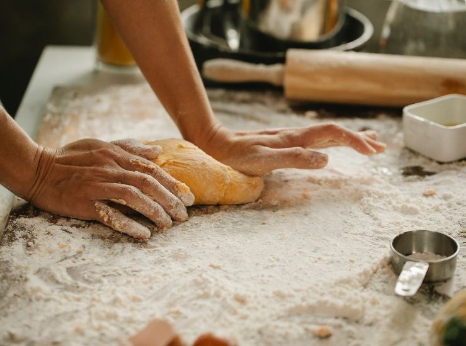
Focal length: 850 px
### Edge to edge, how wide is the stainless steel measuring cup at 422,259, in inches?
2.4 inches

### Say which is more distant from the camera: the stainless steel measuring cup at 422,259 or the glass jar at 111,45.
The glass jar

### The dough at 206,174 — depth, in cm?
87.5 centimetres

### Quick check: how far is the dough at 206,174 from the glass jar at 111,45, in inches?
16.8 inches

